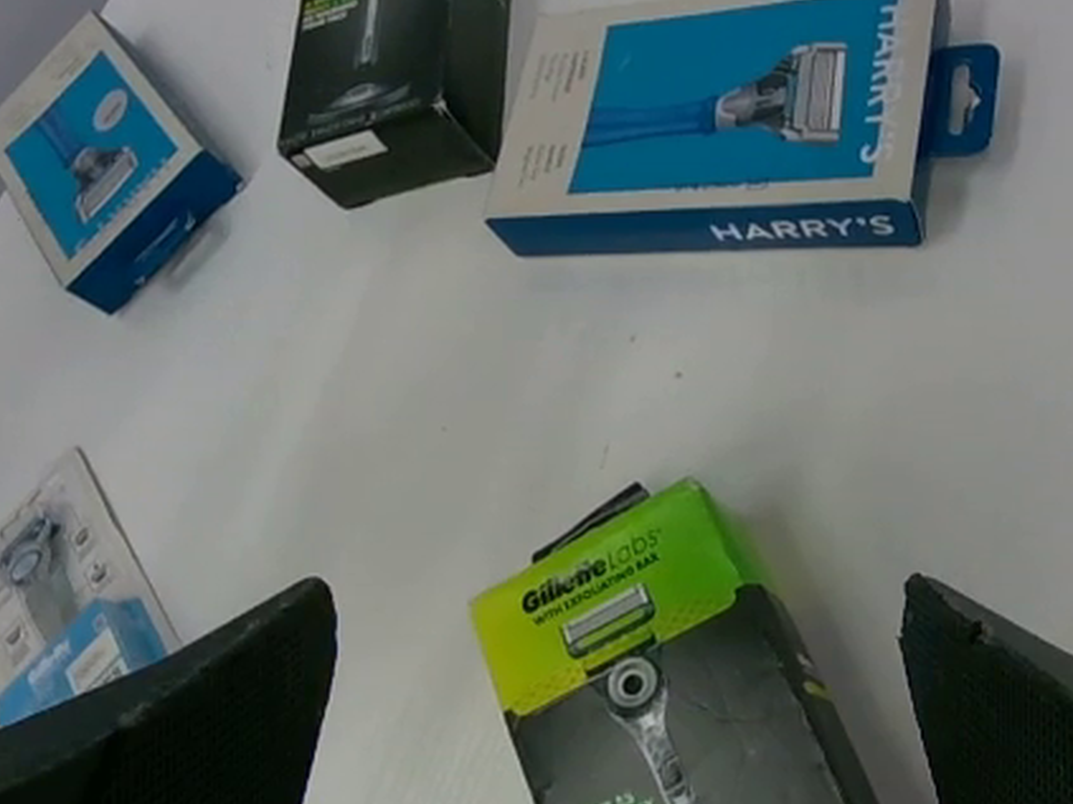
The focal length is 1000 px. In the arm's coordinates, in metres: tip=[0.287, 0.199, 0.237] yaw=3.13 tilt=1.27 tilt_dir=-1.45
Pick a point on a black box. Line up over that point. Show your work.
Black box: at (394, 92)
Going straight down, the gripper lands at: (872, 745)
Offset right in the picture ≈ -0.183 m
Offset up in the picture ≈ 0.300 m
Picture right, in the arm's axes = (cos(yaw), sin(yaw)) = (cos(3.13), sin(3.13)) = (-1.000, 0.012)
Picture up, in the arm's axes = (-sin(yaw), cos(yaw)) = (-0.012, -1.000)
Move = offset right · picture right + offset up · picture up = -0.183 · (-1.000, 0.012) + 0.300 · (-0.012, -1.000) = (0.179, -0.302) m
Goal = tip + move = (0.287, 0.199) + (0.179, -0.302) = (0.466, -0.103) m
Distance to move = √(0.179² + (-0.302)²) = 0.351 m
Lined up before the move (within 0.02 m)? 0.351 ≥ 0.02, so no
